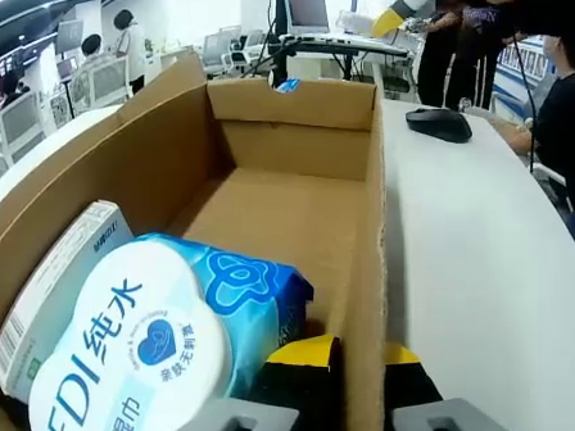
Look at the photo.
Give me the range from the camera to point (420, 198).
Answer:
Looks like 8.5 in.
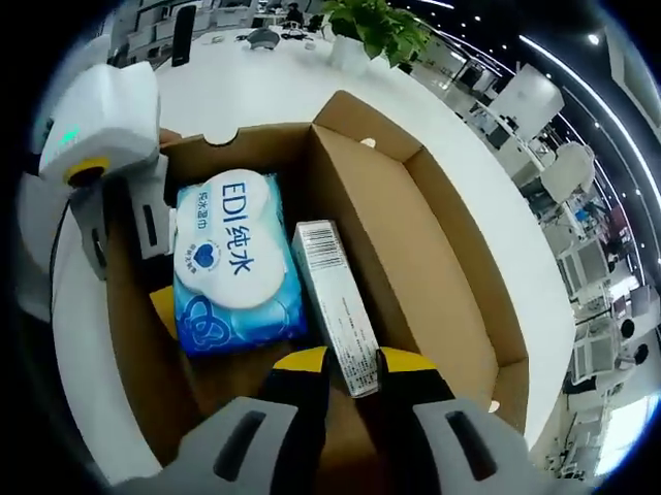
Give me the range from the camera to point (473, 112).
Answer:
Looks like 140.3 in.
